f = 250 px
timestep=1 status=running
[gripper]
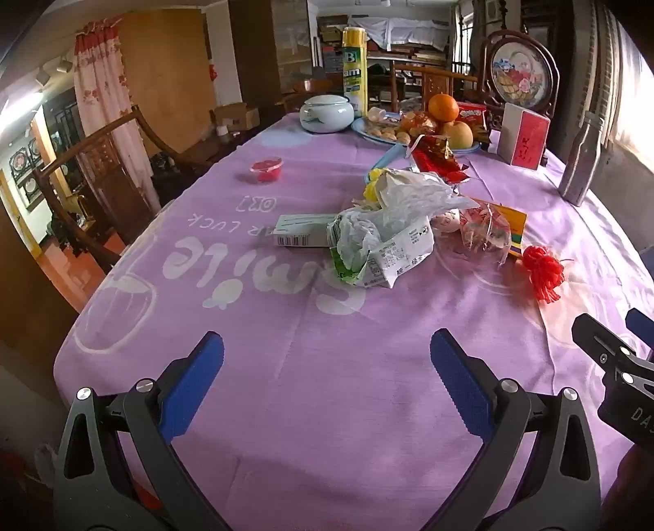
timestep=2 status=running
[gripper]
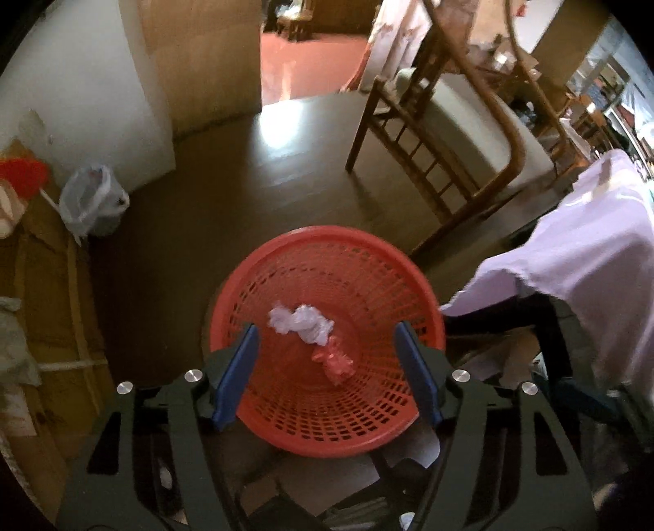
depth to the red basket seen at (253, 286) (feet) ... 0.8
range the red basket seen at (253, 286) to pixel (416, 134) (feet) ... 1.9
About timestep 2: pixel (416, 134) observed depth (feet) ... 1.9
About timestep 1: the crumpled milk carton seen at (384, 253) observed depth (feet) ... 0.6
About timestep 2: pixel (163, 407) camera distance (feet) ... 0.2
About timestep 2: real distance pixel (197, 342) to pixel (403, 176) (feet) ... 3.3
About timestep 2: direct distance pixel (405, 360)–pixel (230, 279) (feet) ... 0.5
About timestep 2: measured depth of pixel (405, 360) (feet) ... 0.3
